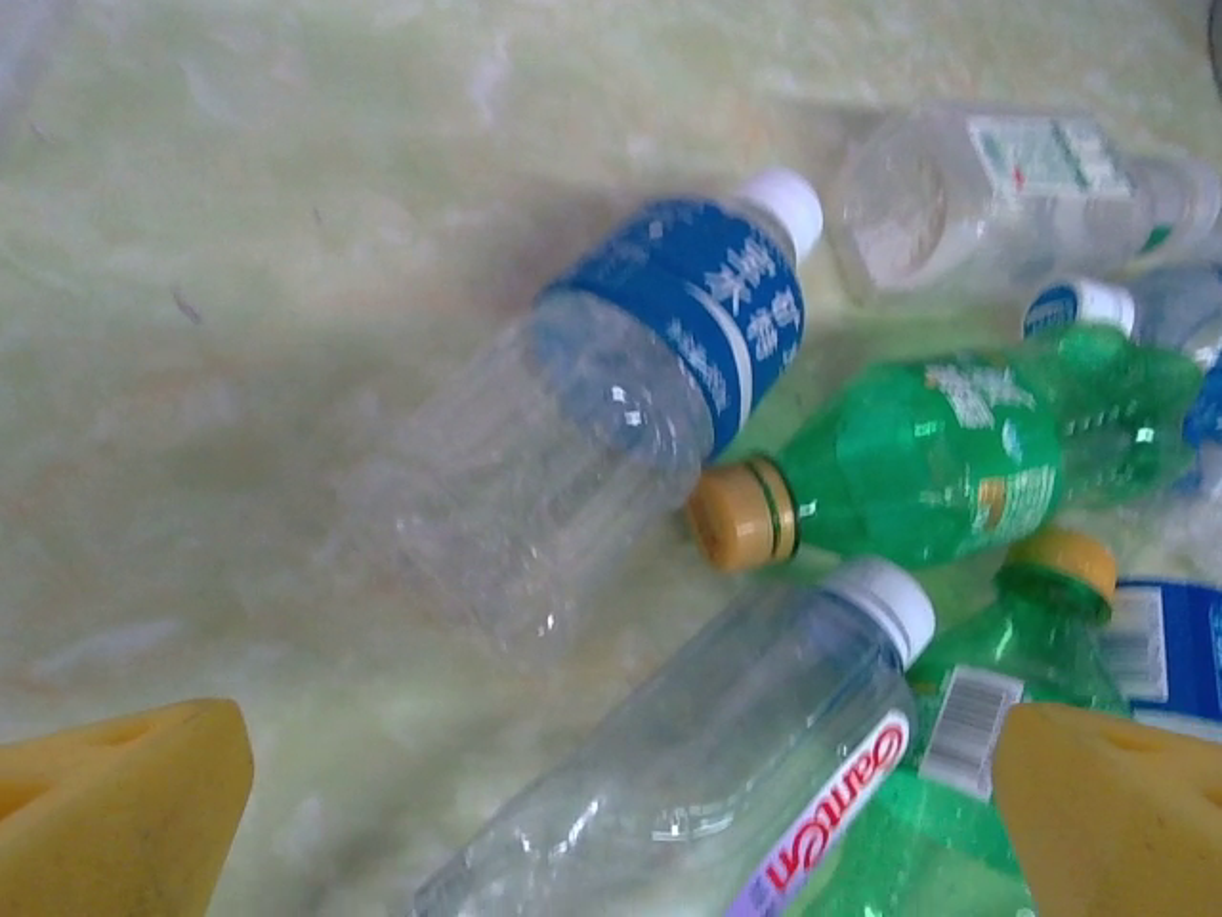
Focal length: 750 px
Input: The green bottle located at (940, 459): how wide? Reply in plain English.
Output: The green bottle located at (940, 459) has a width of 0.055 m.
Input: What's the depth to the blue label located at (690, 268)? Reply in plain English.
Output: From the viewpoint of this photo, the blue label located at (690, 268) is 0.180 m away.
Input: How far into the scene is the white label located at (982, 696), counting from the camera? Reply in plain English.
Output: From the viewpoint of this photo, the white label located at (982, 696) is 0.189 m away.
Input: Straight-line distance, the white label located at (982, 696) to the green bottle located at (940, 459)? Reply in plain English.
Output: The vector from the white label located at (982, 696) to the green bottle located at (940, 459) has a length of 0.061 m.
